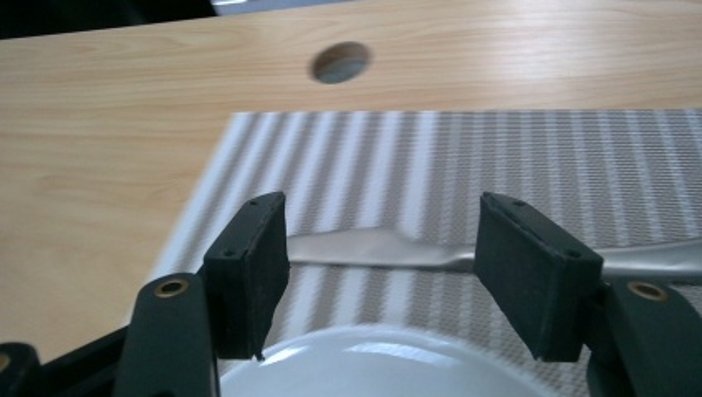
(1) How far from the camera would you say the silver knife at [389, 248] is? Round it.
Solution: About 7 inches from the camera.
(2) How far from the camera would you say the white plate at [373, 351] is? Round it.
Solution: About 6 inches from the camera.
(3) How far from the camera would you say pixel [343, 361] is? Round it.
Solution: About 6 inches from the camera.
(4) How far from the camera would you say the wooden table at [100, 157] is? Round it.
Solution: About 11 inches from the camera.
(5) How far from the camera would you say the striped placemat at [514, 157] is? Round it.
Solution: About 7 inches from the camera.
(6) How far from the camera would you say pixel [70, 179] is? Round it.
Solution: About 11 inches from the camera.
